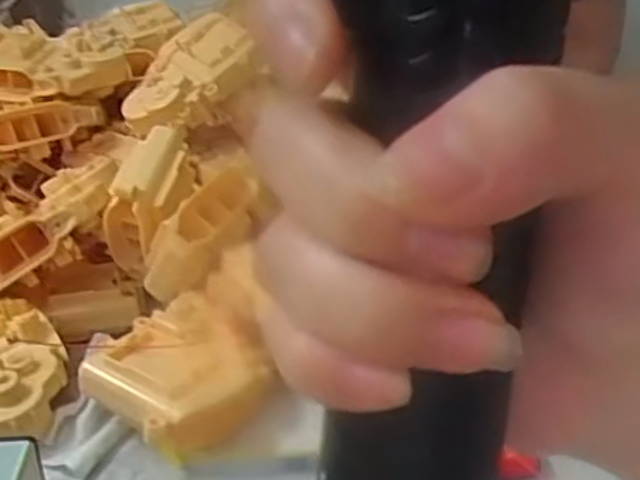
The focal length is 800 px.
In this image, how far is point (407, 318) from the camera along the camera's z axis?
0.133 meters

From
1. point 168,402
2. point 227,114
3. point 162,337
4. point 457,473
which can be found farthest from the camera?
point 227,114

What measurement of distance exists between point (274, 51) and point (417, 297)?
0.049 meters

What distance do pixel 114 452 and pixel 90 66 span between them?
0.264 metres

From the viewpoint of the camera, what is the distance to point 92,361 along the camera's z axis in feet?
1.213

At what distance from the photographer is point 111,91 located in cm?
54.2

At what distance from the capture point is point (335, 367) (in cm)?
14.0

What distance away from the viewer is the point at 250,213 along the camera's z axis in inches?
16.51

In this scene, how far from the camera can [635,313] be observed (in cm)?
15.2

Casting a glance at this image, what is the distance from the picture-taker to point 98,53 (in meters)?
0.531

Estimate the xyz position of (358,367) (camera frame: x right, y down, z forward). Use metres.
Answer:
(0.007, 0.022, 0.139)

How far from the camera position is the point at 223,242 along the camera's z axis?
0.406 meters

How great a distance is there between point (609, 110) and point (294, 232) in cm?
5.6

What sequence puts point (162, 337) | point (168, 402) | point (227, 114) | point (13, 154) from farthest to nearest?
point (227, 114), point (13, 154), point (162, 337), point (168, 402)

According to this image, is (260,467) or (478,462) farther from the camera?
(260,467)

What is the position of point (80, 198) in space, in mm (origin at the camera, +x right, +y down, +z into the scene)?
(-130, -23, 428)

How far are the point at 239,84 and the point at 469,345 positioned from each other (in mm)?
414

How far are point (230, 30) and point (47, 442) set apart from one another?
0.960ft

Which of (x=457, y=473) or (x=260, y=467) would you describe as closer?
(x=457, y=473)

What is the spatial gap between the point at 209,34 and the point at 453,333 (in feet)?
1.458

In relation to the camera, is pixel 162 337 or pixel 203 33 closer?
pixel 162 337

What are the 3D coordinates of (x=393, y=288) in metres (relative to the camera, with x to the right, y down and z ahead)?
(0.012, 0.008, 0.132)

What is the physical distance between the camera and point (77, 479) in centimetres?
35.8
